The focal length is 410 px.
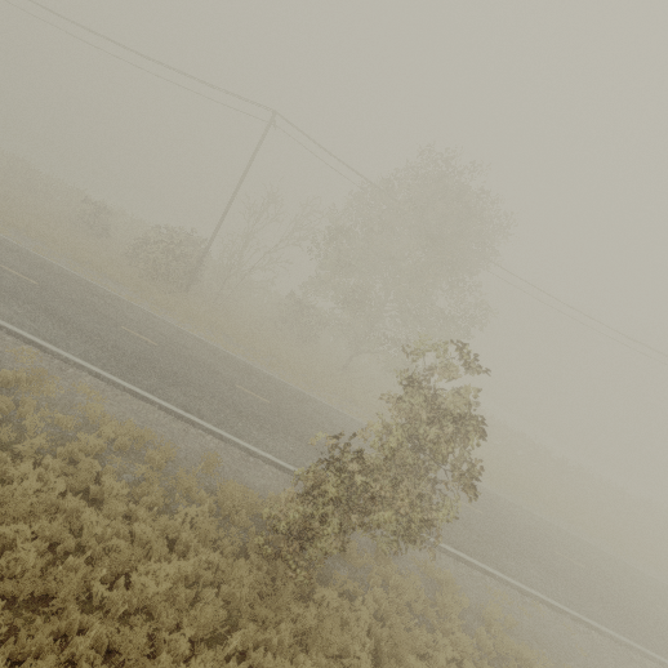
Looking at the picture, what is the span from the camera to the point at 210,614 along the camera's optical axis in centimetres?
699

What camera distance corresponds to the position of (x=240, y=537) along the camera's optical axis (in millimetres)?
9625

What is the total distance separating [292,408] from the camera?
1727 centimetres

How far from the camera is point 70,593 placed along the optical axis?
642 cm

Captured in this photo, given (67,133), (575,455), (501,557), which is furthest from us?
(67,133)

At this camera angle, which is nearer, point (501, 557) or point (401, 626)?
point (401, 626)

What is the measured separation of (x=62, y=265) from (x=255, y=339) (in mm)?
10529

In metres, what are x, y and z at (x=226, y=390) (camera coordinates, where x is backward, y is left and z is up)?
(-15.57, 4.10, -2.11)

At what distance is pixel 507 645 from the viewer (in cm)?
1048

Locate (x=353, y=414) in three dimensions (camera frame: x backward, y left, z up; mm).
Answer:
(-21322, -985, -4110)

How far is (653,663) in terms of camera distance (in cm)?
1416

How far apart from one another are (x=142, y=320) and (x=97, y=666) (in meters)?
13.8

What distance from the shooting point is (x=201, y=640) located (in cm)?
721

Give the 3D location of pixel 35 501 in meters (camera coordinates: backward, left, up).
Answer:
(-7.43, 5.43, -3.03)

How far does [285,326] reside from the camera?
1220 inches

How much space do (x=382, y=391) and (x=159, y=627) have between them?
21.5 meters

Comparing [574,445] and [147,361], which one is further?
[574,445]

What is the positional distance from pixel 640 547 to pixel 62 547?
2932cm

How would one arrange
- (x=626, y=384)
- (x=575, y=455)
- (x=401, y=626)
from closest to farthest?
(x=401, y=626), (x=575, y=455), (x=626, y=384)
